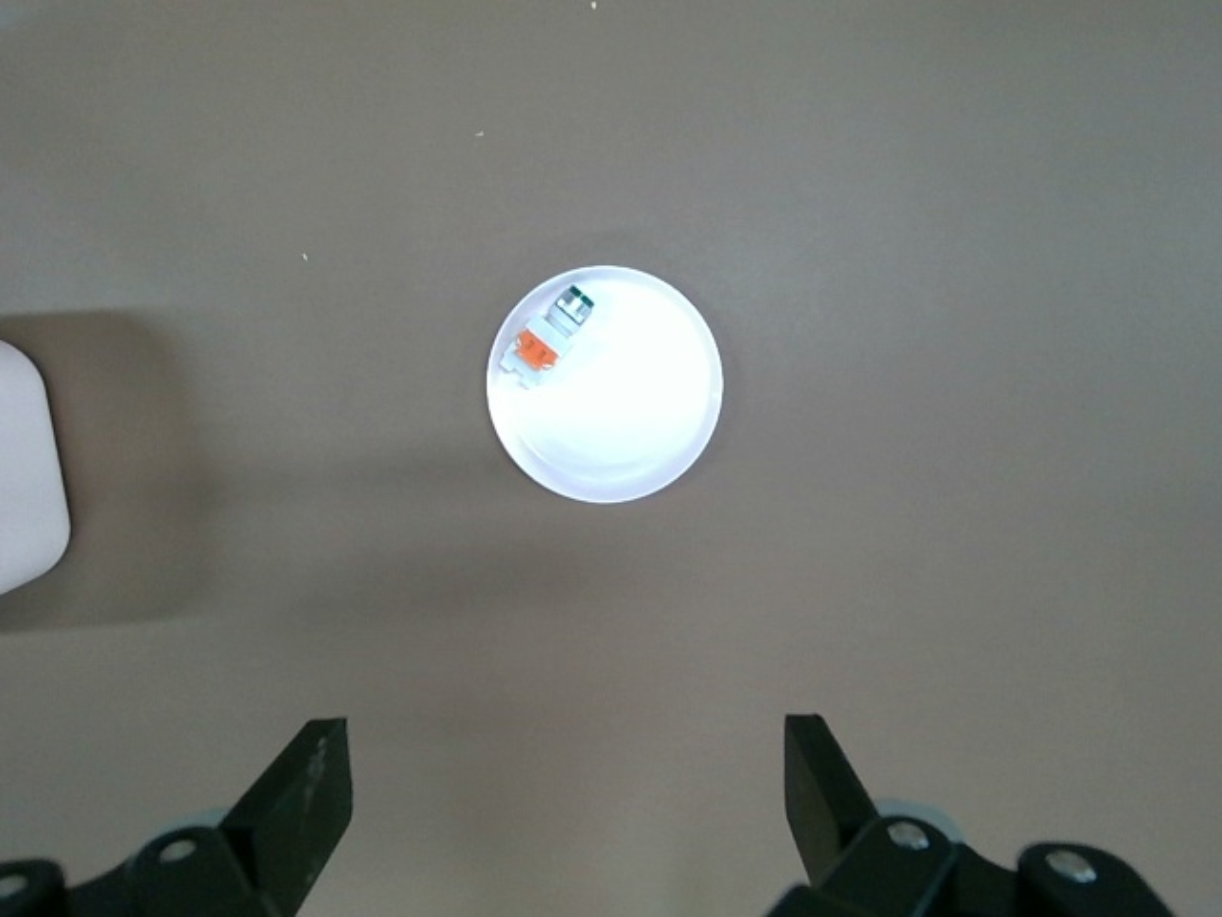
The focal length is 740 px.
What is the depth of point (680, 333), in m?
0.59
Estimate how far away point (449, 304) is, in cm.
58.7
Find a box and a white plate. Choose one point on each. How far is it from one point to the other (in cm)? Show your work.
Box: pixel (29, 469), depth ≈ 55.7 cm
White plate: pixel (631, 428), depth ≈ 59.9 cm
Gap in the image plane ≈ 45.9 cm
Depth gap = 59.9 − 55.7 = 4.2 cm
Straight-line distance = √(gap in the image plane² + depth gap²) = √(45.9² + 4.2²) = 46.1 cm
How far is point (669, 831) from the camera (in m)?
0.65
